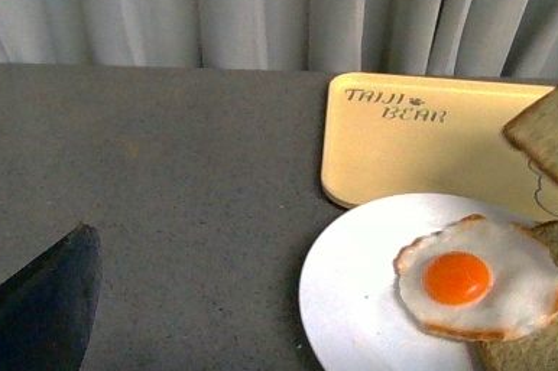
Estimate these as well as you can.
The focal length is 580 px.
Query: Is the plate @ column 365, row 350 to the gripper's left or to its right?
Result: right
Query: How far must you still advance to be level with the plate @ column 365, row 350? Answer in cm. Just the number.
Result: 15.7
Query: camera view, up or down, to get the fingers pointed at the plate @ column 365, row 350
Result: down
